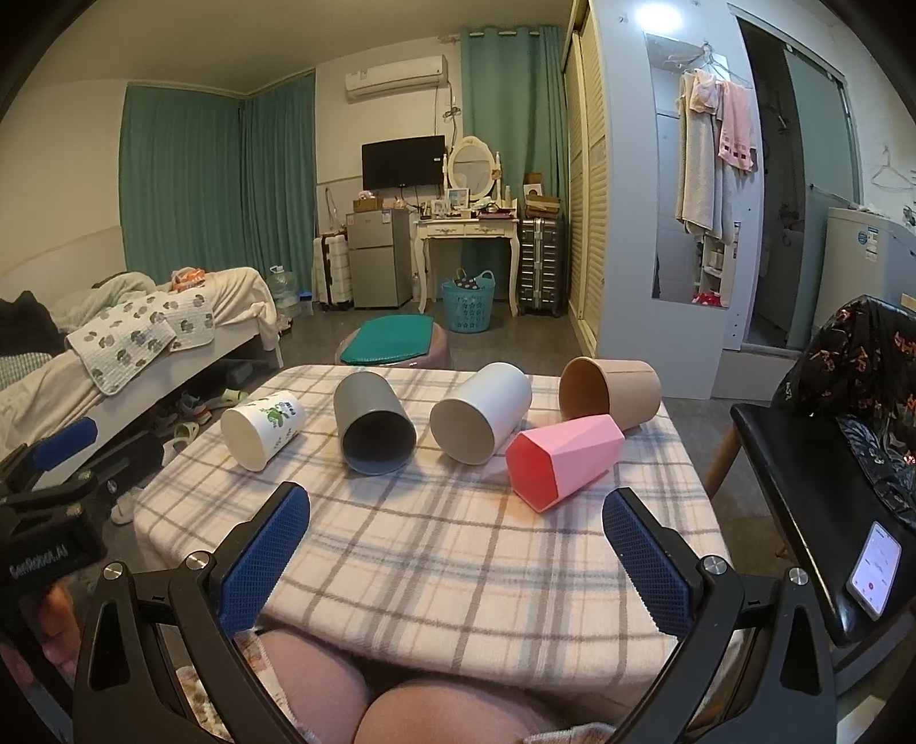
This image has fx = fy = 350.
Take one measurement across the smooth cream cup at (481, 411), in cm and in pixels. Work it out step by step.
Physical size ≈ 11.7 cm
Edge pixels: (443, 452), (521, 371)
Size in pixels = √((521 - 443)² + (452 - 371)²) = 112 px
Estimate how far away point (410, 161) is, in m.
2.511
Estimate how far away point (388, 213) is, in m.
2.456
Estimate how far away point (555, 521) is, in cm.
26.6
